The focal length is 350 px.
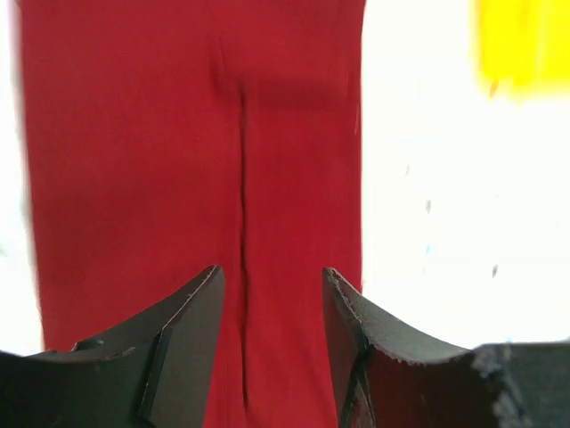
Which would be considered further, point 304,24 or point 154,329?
point 304,24

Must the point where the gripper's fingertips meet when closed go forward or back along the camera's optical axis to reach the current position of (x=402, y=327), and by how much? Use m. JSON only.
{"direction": "back", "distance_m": 0.064}

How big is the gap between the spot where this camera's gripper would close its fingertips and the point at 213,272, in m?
0.03

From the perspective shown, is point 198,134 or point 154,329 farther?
point 198,134

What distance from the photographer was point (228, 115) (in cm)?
24.7

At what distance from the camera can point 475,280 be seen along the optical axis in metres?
0.41

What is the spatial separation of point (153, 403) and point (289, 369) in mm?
244

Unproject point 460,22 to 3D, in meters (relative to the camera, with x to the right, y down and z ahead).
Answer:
(0.175, -0.200, 0.354)

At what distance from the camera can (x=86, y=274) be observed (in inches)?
8.53

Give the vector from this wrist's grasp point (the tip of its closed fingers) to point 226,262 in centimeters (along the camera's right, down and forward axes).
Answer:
(-4.0, 0.9, 11.0)

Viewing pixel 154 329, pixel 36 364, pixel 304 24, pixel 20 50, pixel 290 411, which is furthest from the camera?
pixel 290 411

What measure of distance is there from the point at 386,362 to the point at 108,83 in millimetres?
228

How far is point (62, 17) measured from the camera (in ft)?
0.65

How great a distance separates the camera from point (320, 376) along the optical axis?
0.31 metres

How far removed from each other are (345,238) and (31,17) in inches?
10.21

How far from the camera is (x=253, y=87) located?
253mm

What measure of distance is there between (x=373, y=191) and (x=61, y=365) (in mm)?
304

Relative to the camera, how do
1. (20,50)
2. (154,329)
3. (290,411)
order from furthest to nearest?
(290,411) > (20,50) > (154,329)

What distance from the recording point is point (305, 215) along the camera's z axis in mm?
284

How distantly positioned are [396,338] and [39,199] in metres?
0.21

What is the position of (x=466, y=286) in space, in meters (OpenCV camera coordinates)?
(0.205, 0.081, 0.403)

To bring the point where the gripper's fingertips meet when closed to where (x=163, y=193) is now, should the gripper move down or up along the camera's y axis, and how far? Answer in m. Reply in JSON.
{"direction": "up", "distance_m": 0.040}

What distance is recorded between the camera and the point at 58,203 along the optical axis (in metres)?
0.21

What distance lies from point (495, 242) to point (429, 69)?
225mm

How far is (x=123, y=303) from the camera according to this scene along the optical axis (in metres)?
0.23

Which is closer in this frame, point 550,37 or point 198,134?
point 198,134

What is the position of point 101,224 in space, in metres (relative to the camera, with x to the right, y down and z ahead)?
(-0.119, 0.005, 0.217)
